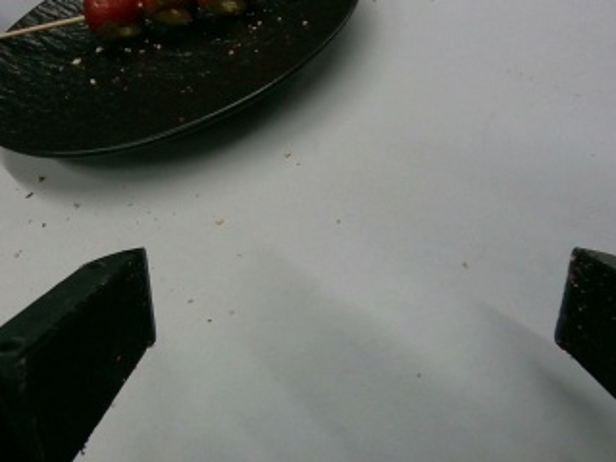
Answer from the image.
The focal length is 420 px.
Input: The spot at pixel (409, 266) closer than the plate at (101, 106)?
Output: yep
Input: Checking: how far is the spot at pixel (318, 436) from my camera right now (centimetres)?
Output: 10.6
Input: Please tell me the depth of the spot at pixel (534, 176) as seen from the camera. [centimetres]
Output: 13.9
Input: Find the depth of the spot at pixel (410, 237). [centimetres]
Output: 13.4
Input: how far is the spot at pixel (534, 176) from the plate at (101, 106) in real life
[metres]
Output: 0.188
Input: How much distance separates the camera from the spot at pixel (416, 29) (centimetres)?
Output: 20.3
